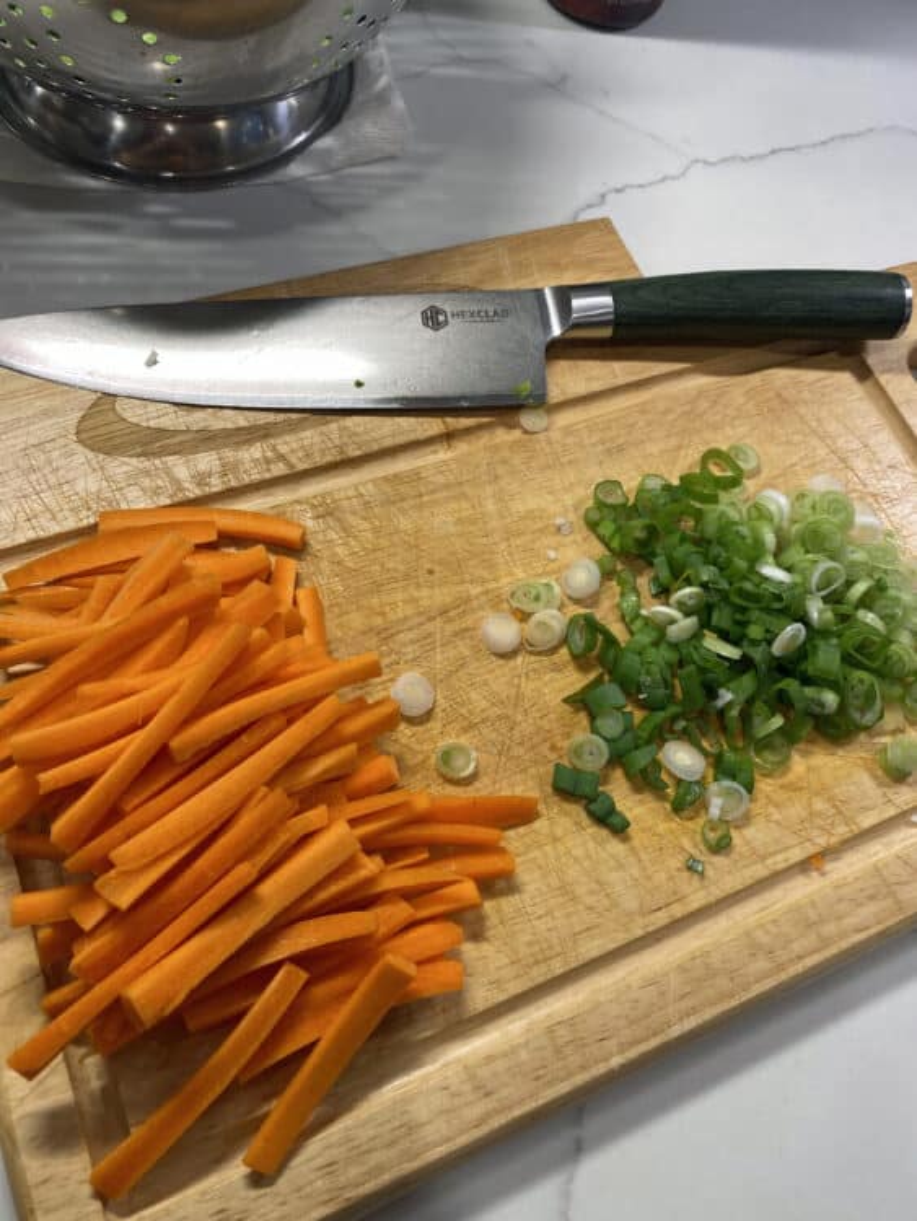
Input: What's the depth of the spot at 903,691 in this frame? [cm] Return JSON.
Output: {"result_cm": 67.5}
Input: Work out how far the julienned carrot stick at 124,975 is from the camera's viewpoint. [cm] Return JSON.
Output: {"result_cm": 53.9}
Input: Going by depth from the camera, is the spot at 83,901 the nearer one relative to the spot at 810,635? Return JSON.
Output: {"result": true}
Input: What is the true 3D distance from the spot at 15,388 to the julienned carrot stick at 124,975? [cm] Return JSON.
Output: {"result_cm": 24.4}
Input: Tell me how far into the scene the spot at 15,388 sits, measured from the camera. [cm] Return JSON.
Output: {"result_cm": 67.5}
